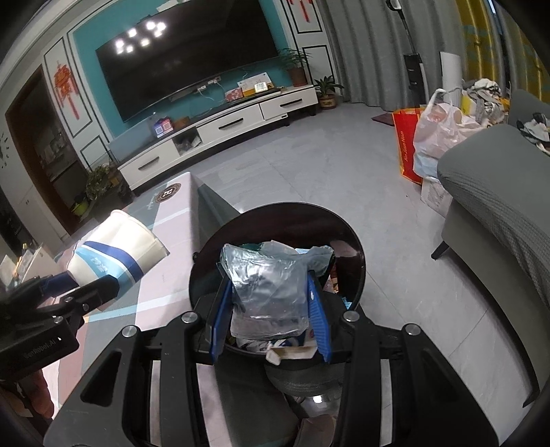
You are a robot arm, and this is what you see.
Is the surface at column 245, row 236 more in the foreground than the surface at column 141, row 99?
Yes.

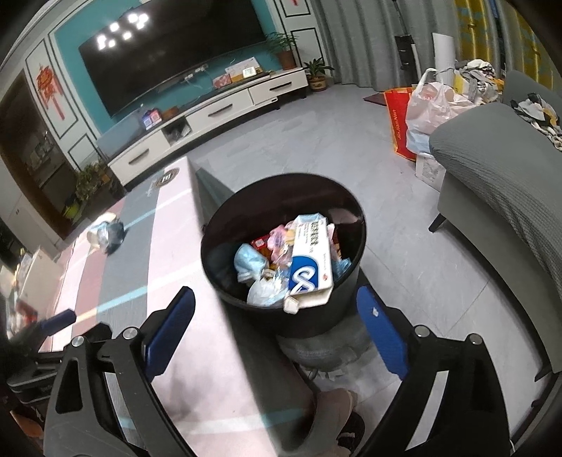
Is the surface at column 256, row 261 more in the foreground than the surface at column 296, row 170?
Yes.

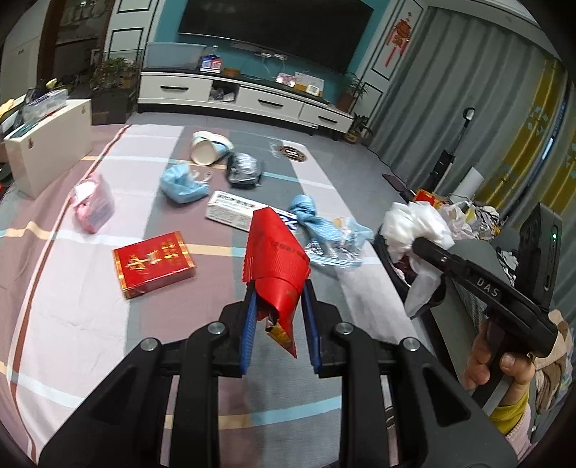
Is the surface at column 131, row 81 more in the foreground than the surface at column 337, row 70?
Yes.

